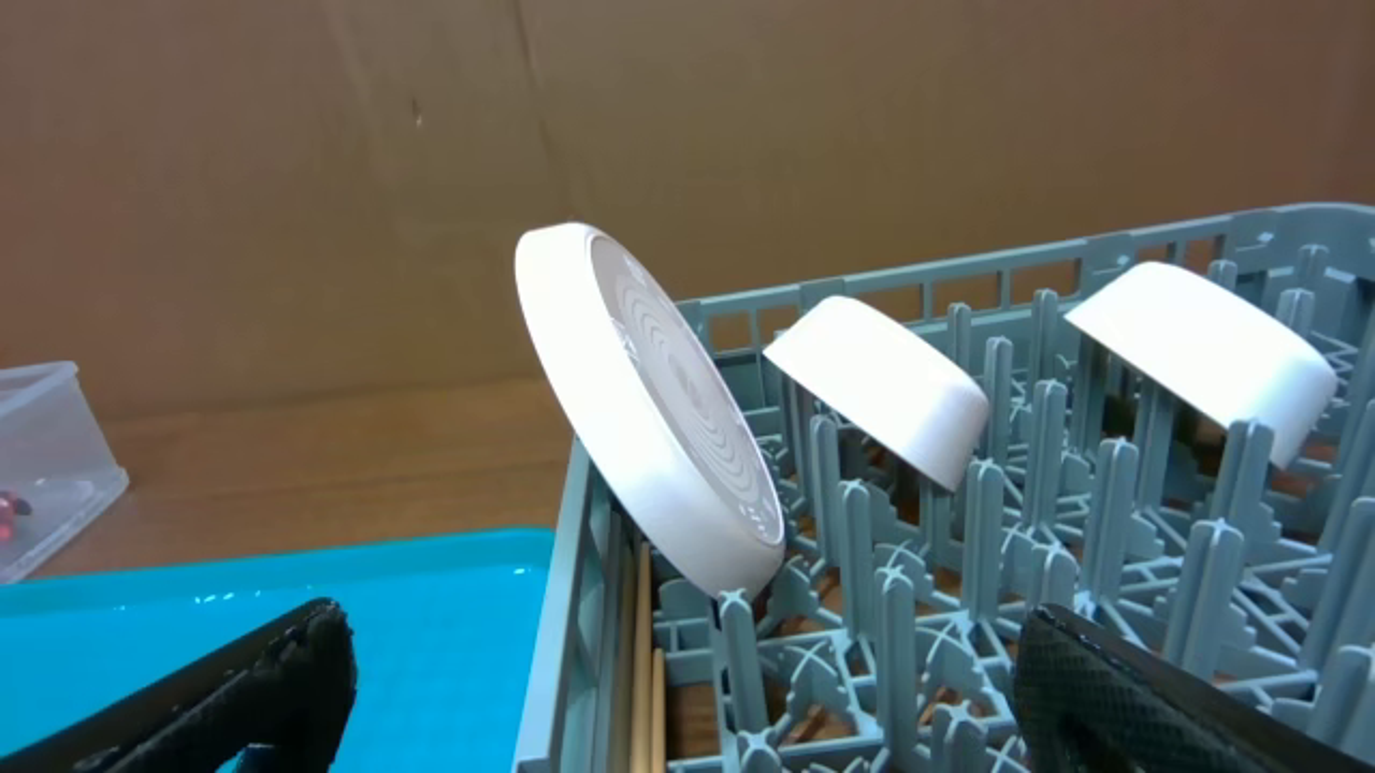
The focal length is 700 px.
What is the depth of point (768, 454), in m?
0.411
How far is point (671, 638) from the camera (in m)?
0.311
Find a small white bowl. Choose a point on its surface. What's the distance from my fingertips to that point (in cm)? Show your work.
Where the fingertips would meet: at (679, 639), depth ~ 9.5 cm
Small white bowl: at (847, 353), depth ~ 31.5 cm
Forward = object depth - fingertip depth = 31.5 - 9.5 = 22.0 cm
Right of the fingertips ~ 7.5 cm
Down from the fingertips ~ -4.9 cm
Straight-line distance = sqrt(forward**2 + right**2 + down**2) = sqrt(22.0**2 + 7.5**2 + (-4.9)**2) = 23.8 cm
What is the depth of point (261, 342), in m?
0.656
